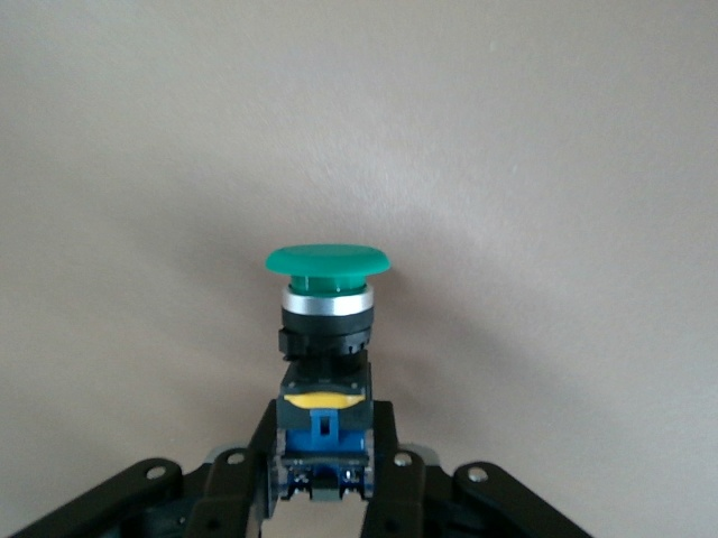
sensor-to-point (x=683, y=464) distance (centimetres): 19.7
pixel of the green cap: (x=329, y=261)
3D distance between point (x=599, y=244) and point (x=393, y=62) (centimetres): 12.0
